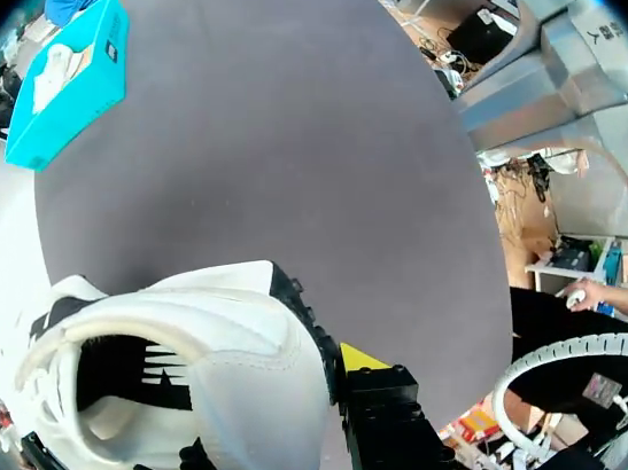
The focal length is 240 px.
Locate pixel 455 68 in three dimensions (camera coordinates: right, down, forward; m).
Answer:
(1.073, -1.324, 1.311)

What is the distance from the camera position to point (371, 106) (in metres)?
0.39

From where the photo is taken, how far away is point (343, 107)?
382mm

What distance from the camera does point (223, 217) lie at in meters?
0.35

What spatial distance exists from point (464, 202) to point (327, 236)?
0.29m

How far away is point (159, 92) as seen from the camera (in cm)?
32.7

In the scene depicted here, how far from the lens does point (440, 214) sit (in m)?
0.41

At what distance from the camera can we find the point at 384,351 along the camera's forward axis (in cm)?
38.6

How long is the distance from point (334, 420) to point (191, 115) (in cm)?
61.7

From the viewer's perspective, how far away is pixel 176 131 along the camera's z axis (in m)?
0.34

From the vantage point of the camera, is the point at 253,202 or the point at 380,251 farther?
the point at 380,251

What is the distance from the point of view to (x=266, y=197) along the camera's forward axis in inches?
14.14

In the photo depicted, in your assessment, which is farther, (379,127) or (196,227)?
(379,127)

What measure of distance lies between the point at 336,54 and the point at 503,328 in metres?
0.74

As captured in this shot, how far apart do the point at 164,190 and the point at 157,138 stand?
0.329 ft

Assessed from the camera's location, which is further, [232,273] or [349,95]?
[349,95]

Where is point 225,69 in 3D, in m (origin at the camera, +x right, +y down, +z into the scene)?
(-0.162, -0.307, 0.349)

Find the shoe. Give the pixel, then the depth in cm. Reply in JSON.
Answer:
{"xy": [217, 360], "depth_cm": 6.1}
